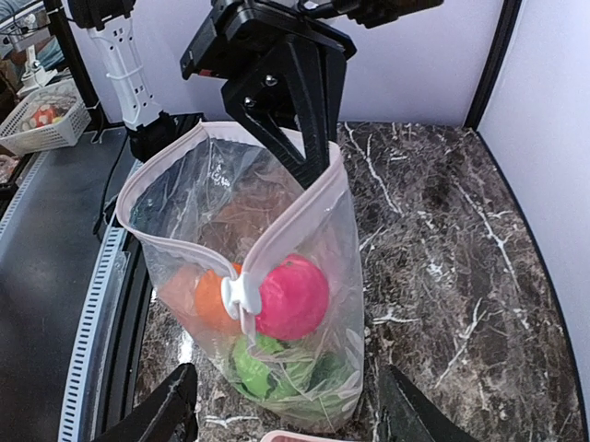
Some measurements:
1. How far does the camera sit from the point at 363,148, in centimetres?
65.5
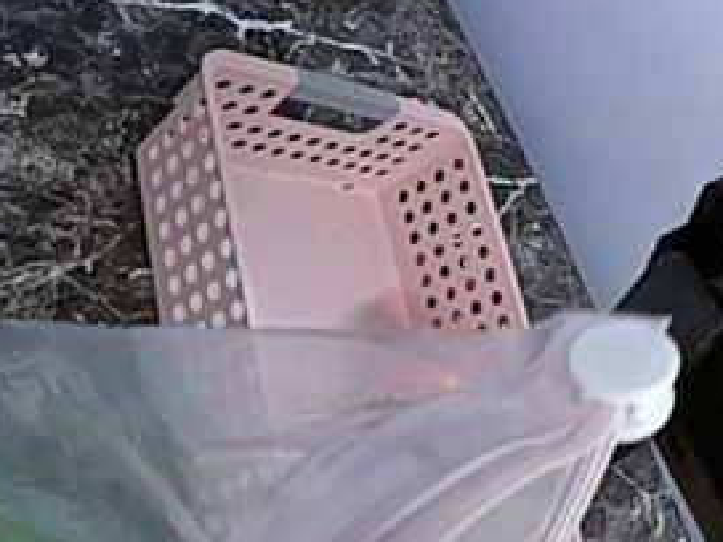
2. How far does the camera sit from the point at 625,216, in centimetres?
82.2
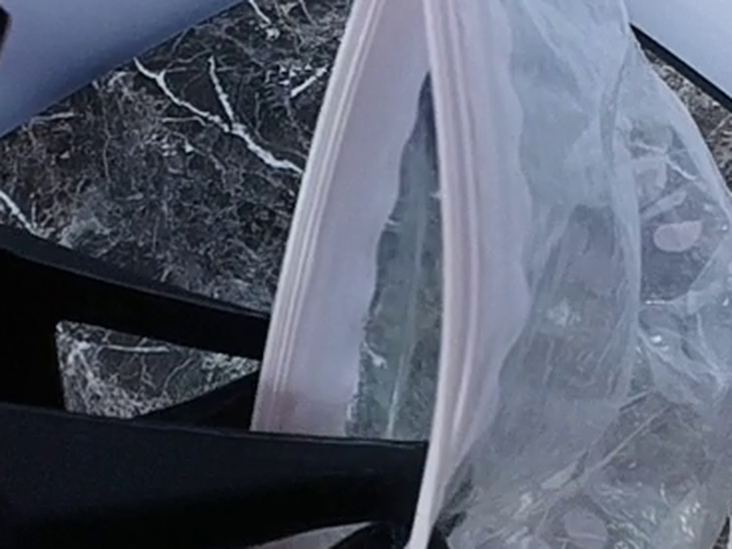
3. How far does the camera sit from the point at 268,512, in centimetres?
8.0
